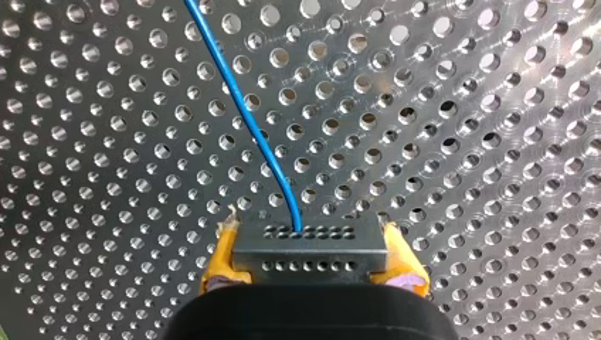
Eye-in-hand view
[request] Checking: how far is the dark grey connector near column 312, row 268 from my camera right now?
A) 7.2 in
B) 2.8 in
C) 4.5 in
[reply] C) 4.5 in
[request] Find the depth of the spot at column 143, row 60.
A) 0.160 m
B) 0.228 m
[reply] B) 0.228 m
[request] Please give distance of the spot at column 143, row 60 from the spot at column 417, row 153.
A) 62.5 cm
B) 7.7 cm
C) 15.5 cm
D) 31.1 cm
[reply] C) 15.5 cm
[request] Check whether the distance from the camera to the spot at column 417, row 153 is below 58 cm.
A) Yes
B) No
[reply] A) Yes
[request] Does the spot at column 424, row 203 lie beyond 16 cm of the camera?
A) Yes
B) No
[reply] A) Yes
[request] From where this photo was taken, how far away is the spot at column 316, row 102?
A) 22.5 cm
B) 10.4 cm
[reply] A) 22.5 cm
